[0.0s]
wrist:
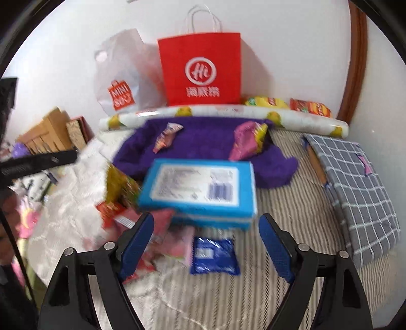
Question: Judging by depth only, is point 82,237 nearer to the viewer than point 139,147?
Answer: Yes

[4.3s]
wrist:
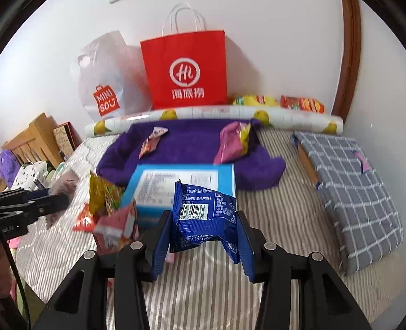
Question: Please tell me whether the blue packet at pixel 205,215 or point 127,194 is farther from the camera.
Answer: Point 127,194

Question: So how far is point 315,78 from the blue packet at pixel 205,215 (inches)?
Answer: Around 25.1 inches

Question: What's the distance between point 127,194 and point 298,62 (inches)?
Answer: Around 24.5 inches

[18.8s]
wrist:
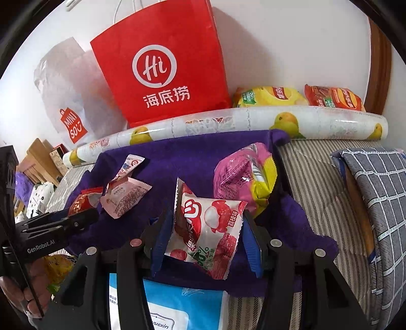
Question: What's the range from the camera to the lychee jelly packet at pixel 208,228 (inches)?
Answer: Around 4.2 inches

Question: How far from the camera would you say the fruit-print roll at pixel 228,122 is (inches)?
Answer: Around 9.0 inches

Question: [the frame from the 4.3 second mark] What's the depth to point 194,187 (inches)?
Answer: Around 4.8 inches

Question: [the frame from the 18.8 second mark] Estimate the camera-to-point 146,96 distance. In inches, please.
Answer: Around 10.3 inches

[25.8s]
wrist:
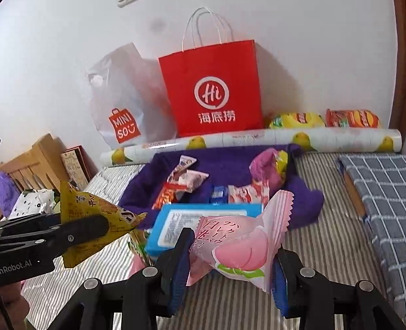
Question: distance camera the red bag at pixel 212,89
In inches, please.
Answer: Around 18.3 inches

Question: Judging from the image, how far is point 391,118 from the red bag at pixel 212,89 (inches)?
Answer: Around 23.4 inches

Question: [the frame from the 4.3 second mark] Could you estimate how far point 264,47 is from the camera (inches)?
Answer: Around 15.9 inches

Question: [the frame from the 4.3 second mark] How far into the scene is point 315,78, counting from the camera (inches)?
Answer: Around 17.1 inches

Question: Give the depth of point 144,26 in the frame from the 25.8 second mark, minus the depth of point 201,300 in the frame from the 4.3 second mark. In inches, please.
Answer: 13.3 inches

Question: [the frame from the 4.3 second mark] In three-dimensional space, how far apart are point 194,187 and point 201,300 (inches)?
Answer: Around 5.9 inches

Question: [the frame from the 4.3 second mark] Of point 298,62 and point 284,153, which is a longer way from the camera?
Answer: Point 298,62

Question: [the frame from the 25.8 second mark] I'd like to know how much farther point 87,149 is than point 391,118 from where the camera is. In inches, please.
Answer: Around 15.8 inches

